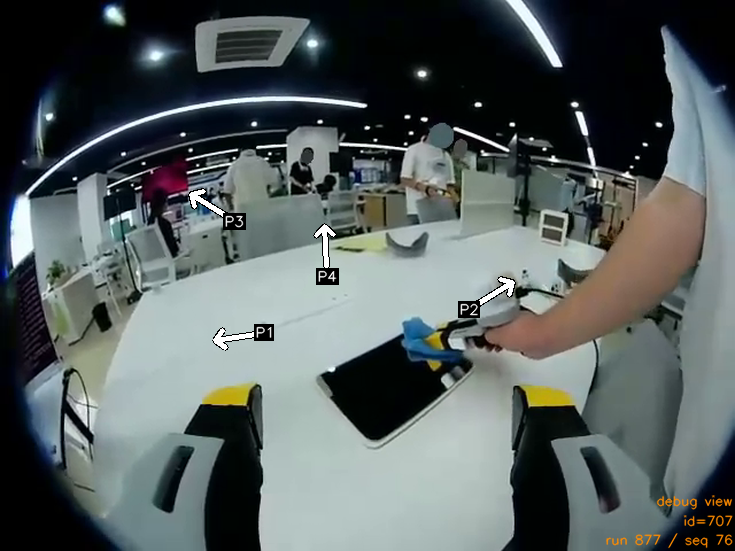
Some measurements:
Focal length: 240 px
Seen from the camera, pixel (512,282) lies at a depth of 30.0 cm.
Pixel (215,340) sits 45.2 cm from the camera.
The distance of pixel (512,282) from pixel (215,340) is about 59.8 cm.
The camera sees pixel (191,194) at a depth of 488.3 cm.
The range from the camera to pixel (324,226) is 126.4 cm.
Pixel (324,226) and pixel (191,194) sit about 653.5 cm from each other.
